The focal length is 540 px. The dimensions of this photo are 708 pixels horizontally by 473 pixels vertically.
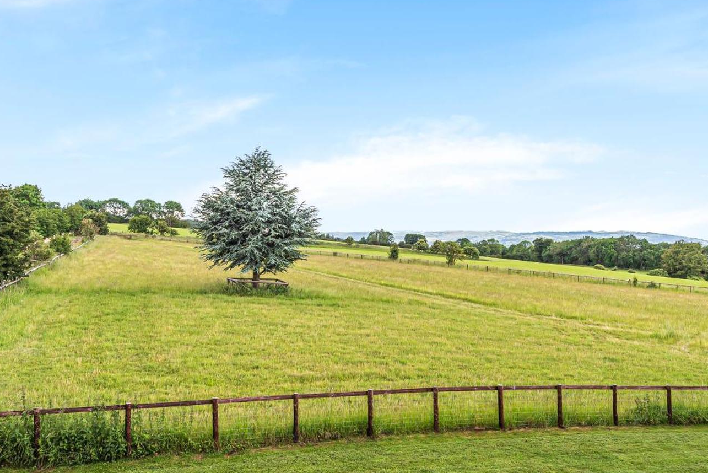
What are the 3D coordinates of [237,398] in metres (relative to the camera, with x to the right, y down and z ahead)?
(-2.58, 3.56, 11.78)

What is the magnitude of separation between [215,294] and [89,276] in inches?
489

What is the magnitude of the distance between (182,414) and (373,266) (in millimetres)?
57311

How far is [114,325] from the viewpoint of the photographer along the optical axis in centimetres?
2495

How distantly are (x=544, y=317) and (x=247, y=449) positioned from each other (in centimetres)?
2750

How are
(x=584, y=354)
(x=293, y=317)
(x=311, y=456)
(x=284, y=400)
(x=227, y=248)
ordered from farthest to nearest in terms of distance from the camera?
(x=227, y=248) > (x=293, y=317) > (x=584, y=354) > (x=284, y=400) > (x=311, y=456)

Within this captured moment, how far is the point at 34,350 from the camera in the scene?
65.8 ft

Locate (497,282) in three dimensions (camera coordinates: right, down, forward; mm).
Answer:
(14943, 4852, 57283)

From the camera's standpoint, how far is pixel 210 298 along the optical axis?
1323 inches

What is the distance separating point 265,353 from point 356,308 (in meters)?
12.7

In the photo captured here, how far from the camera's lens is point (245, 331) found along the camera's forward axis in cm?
2514

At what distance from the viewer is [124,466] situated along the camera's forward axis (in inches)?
415

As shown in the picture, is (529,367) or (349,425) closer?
(349,425)

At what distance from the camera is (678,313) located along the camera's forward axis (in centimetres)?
4041

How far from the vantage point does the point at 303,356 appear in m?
21.1

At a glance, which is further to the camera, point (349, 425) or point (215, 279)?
point (215, 279)

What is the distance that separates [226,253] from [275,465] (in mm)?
27720

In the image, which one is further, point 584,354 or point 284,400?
point 584,354

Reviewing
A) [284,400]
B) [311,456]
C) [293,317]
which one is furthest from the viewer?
[293,317]

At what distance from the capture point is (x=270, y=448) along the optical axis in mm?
11823

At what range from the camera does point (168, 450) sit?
11266 mm

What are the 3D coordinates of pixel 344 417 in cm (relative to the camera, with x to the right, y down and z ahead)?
(-25, 432, 1297)

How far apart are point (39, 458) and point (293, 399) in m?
5.16
